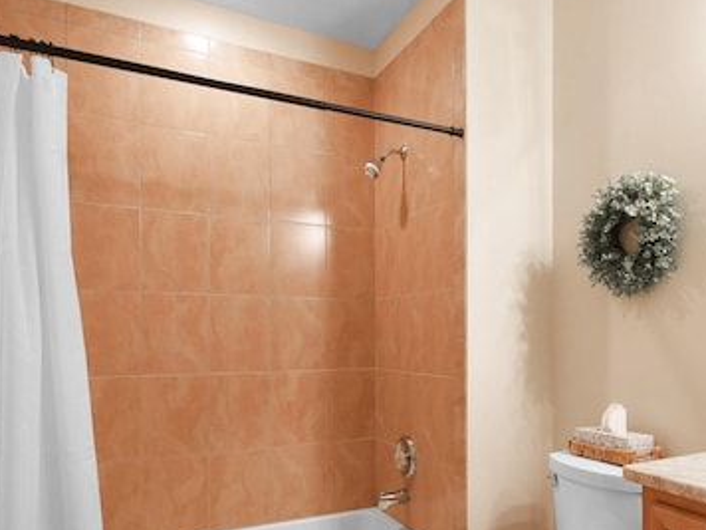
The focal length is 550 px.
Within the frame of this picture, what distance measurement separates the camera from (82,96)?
245cm

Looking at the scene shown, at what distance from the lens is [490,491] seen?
1938 mm

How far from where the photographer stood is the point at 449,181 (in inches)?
84.9

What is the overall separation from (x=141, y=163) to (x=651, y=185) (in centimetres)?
197

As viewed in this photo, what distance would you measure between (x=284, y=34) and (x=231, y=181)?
2.45 ft

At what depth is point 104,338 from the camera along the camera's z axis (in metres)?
2.36

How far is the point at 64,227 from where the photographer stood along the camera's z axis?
1.60 m

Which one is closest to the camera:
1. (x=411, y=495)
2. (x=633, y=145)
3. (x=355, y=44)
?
(x=633, y=145)

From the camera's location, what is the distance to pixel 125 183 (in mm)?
2452

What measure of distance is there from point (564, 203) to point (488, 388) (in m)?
0.77

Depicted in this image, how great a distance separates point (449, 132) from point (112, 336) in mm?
1564

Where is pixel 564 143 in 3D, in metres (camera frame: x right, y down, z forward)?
(0.82, -0.46, 2.09)

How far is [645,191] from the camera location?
5.21 ft

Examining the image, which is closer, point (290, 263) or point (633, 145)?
point (633, 145)

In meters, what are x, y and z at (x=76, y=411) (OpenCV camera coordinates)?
(-0.71, 0.39, 1.51)

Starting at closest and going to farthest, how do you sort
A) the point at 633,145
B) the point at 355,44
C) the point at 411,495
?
the point at 633,145
the point at 411,495
the point at 355,44

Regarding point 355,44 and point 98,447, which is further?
point 355,44

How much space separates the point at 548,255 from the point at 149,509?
194 centimetres

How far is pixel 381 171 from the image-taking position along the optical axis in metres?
2.75

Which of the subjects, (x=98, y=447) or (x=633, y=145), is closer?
(x=633, y=145)

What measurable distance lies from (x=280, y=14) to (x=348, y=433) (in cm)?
194

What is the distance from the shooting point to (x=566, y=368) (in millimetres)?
1992

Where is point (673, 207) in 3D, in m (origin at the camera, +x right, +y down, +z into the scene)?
(0.97, -0.17, 1.56)
